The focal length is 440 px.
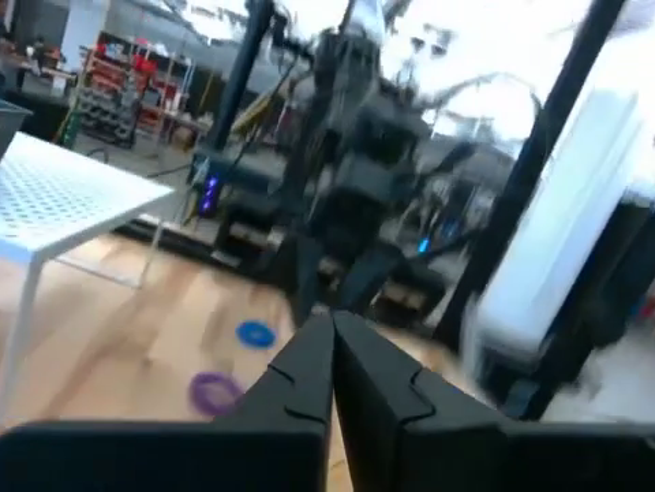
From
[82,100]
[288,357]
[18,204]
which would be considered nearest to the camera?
[288,357]

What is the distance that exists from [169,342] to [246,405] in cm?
44.8

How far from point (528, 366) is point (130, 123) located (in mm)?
3630

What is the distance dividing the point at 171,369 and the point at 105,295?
15.2cm

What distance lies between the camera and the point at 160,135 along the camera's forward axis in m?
3.647

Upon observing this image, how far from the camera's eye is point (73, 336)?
1.339ft

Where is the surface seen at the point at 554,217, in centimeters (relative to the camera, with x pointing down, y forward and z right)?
(-18.0, 297.0, 146.1)

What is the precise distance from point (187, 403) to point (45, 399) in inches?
4.50

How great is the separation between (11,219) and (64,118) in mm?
3673

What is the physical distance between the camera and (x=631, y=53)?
2595 millimetres

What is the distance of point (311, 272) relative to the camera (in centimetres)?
30.8

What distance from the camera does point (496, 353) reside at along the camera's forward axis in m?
0.822

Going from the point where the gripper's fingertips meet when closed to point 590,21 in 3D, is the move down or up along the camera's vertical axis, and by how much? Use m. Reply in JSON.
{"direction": "up", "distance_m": 0.375}

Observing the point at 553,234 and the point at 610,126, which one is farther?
the point at 553,234

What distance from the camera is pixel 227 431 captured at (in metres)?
0.034

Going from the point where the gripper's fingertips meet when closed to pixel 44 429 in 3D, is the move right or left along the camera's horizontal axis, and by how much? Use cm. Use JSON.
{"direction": "left", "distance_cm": 2.3}

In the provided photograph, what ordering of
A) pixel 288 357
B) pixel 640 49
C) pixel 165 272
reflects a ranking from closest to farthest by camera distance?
pixel 288 357 → pixel 165 272 → pixel 640 49

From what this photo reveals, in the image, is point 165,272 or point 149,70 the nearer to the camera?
point 165,272

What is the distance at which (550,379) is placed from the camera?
841mm

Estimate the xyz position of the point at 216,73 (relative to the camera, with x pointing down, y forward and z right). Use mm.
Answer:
(-1417, 3575, -918)

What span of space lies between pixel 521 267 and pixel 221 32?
9.476 feet

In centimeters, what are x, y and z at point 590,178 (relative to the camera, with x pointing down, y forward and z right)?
(-41.6, 284.4, 161.1)

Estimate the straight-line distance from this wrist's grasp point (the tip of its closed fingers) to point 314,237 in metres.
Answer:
0.222

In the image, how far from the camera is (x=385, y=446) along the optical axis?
6.7 cm

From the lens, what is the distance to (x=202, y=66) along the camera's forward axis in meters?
3.549

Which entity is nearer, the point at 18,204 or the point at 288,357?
the point at 288,357

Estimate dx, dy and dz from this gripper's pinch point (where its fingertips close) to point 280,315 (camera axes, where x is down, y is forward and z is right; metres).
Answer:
(0.084, 0.556, -0.074)
